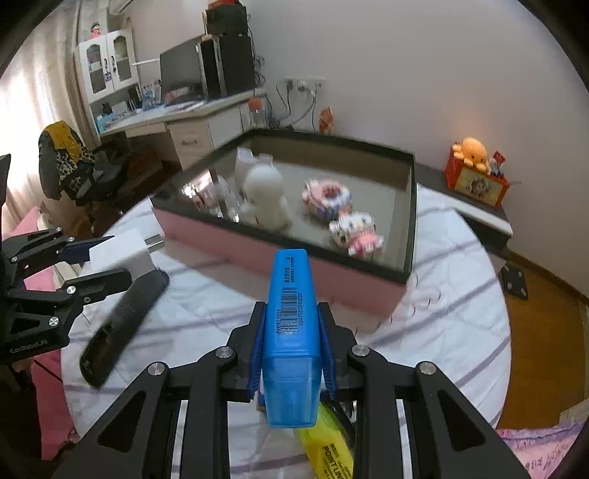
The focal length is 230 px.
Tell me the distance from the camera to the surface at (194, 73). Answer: About 40.2 inches
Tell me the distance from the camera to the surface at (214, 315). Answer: About 7.4 inches
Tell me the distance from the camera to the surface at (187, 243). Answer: About 9.8 inches
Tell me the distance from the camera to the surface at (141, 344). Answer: About 6.5 inches
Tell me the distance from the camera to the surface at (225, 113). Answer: About 36.8 inches
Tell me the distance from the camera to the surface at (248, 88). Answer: About 40.4 inches
